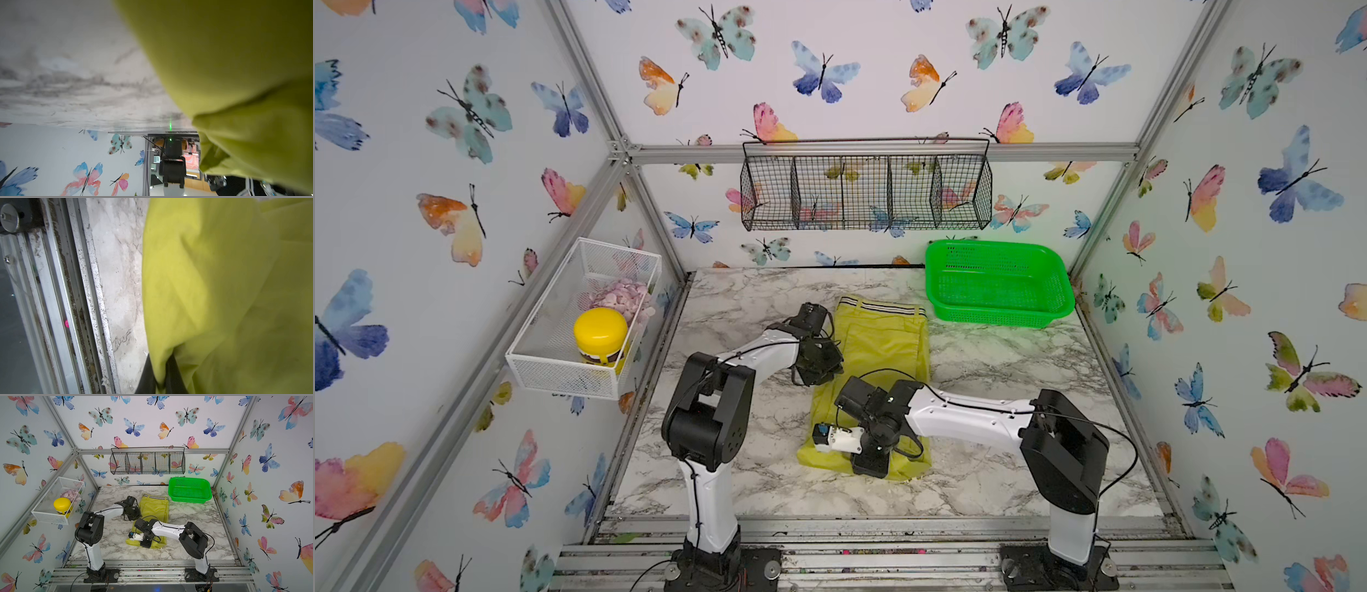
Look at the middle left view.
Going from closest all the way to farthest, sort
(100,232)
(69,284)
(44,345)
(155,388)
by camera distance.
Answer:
1. (155,388)
2. (100,232)
3. (69,284)
4. (44,345)

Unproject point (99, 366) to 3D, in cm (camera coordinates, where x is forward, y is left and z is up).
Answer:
(18.1, 9.2, -10.8)

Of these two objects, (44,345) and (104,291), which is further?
(44,345)

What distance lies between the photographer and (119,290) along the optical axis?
138 millimetres

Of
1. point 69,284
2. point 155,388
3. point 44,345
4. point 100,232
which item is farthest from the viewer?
point 44,345

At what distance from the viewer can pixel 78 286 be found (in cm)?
15.8

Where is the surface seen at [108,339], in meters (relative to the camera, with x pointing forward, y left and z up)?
(0.158, 0.068, -0.057)

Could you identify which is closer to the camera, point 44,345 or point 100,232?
point 100,232

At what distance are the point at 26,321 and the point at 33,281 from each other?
6.5 centimetres

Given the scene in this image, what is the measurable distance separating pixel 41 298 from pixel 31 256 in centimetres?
5.7

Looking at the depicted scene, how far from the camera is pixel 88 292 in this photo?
0.501ft

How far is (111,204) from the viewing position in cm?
12.4

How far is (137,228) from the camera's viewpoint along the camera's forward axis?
4.81 inches

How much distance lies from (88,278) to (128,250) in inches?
2.65

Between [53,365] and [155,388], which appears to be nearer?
[155,388]

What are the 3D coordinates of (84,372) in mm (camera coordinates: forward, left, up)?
(175, 114, -112)

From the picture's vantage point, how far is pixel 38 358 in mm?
186

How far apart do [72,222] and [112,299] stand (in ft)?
0.332

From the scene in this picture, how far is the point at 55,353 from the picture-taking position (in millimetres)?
182

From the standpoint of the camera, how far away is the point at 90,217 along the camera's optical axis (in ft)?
0.430

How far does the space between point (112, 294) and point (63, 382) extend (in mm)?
173

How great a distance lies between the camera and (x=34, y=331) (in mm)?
180

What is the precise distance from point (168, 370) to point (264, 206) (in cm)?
14.6
